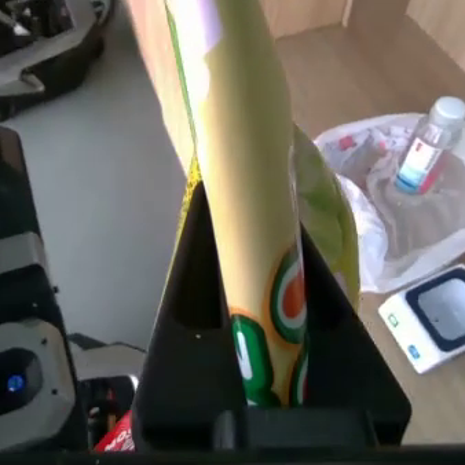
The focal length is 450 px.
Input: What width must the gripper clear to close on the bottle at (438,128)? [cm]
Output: 4.1cm
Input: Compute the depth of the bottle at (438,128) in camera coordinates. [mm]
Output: 558mm
